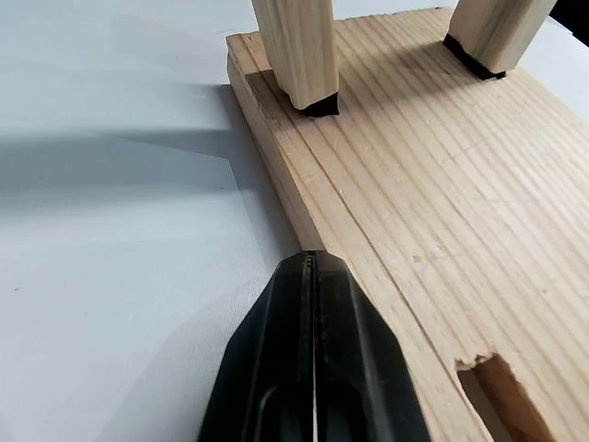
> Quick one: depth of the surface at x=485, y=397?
The surface at x=485, y=397 sits about 9.3 centimetres away.
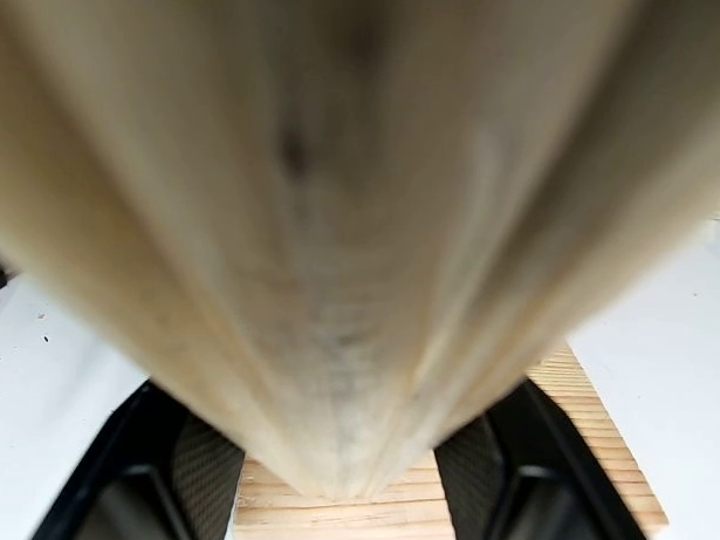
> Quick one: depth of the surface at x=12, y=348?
The surface at x=12, y=348 sits about 21.0 centimetres away.
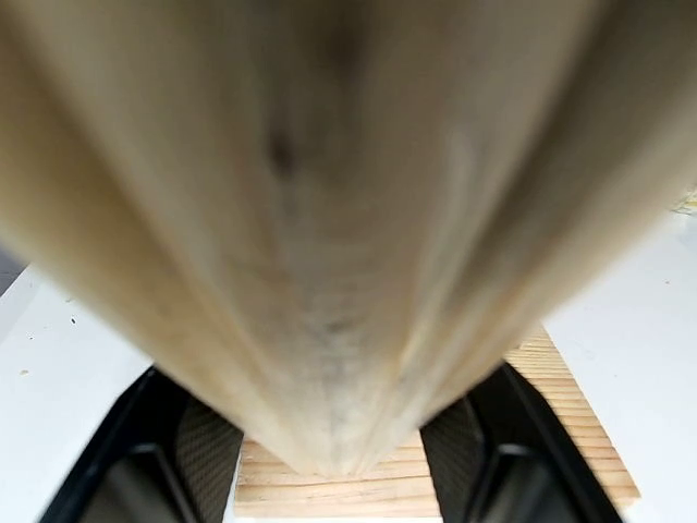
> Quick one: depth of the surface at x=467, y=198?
The surface at x=467, y=198 sits about 4.8 centimetres away.
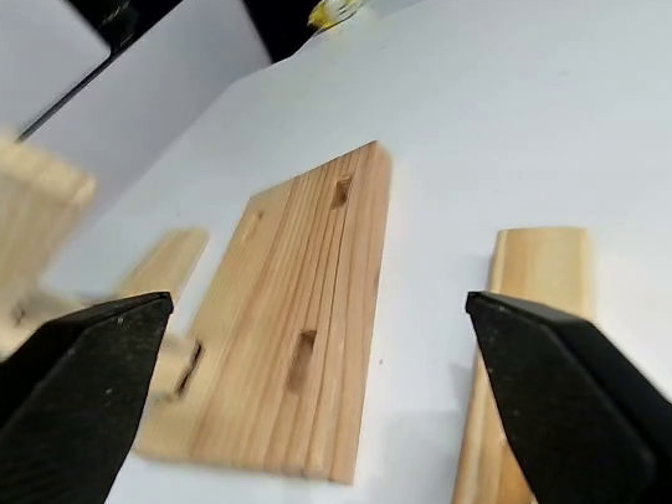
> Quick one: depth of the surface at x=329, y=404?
The surface at x=329, y=404 sits about 16.2 centimetres away.
